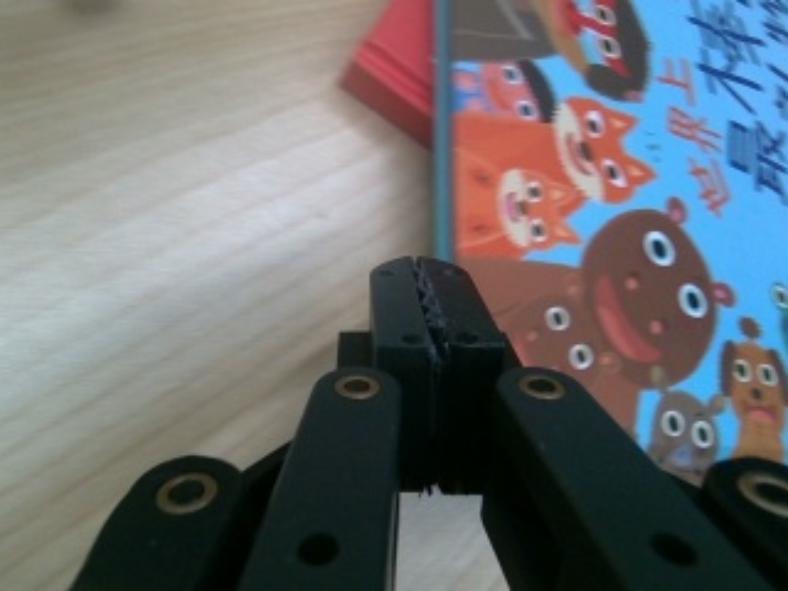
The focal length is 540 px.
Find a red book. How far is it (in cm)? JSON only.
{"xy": [400, 75], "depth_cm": 13.2}
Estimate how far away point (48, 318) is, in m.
0.10
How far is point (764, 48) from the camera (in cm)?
18.8
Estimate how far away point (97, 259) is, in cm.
10.5
